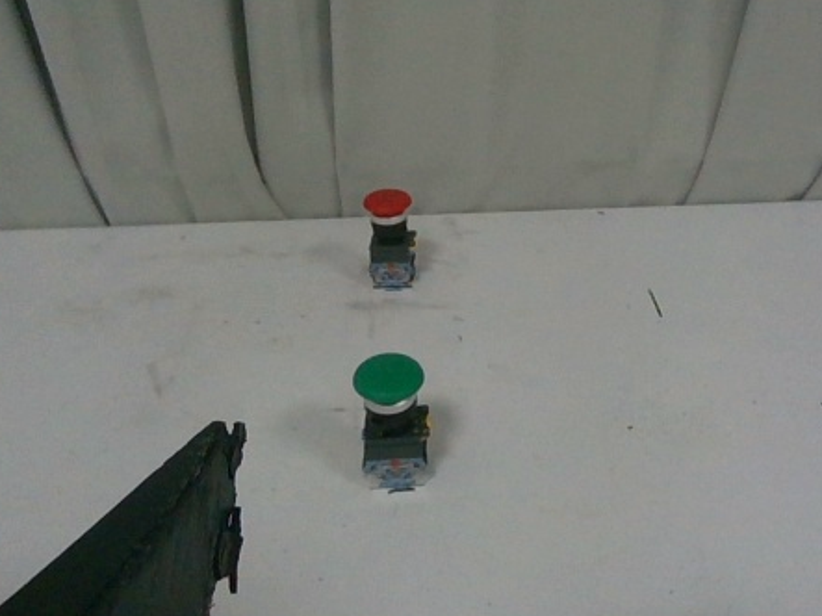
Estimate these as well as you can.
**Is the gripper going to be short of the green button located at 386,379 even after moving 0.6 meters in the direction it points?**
nope

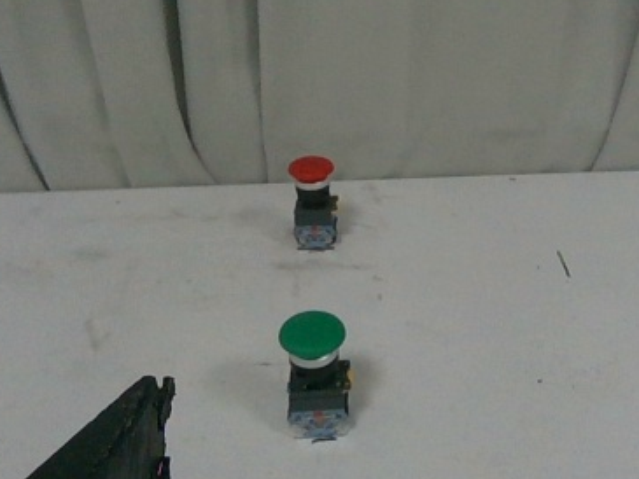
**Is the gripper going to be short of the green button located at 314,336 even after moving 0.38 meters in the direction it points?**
nope

